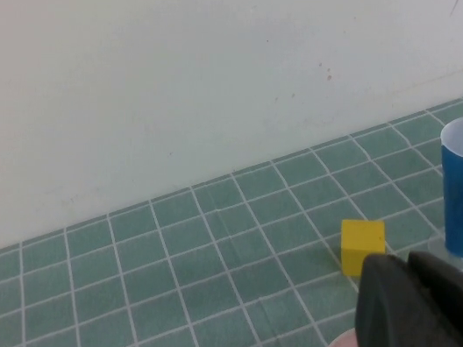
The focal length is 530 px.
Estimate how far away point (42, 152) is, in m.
0.555
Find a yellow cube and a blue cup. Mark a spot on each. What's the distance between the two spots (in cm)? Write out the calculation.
Yellow cube: at (362, 235), depth ≈ 47.8 cm
Blue cup: at (459, 133), depth ≈ 42.2 cm
Offset in the image plane ≈ 10.6 cm
Depth offset = 47.8 - 42.2 = 5.6 cm
Distance = sqrt(offset in the image plane^2 + depth offset^2) = sqrt(10.6^2 + 5.6^2) = 12.0 cm
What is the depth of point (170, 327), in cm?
48.3
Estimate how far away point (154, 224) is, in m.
0.597
